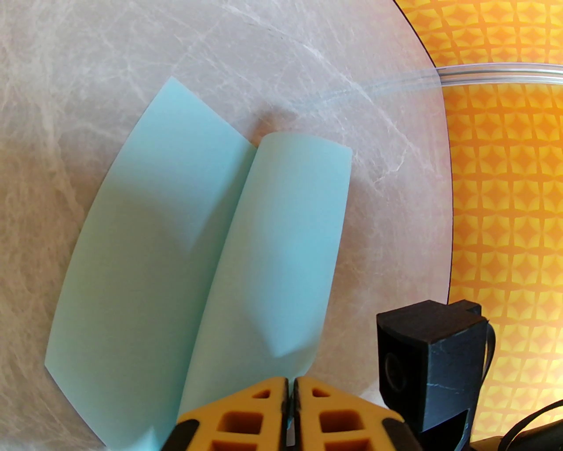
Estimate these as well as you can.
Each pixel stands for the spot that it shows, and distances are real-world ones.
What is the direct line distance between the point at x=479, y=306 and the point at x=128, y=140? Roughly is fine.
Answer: 0.15 m
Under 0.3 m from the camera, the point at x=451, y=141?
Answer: no
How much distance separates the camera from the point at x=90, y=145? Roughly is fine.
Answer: 0.07 m
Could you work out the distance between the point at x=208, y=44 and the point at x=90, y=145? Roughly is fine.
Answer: 0.06 m
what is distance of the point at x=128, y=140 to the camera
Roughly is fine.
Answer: 0.08 m
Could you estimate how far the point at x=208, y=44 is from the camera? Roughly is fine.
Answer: 0.10 m
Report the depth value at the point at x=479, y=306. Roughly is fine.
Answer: 0.11 m
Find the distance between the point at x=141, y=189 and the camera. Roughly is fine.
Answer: 0.08 m
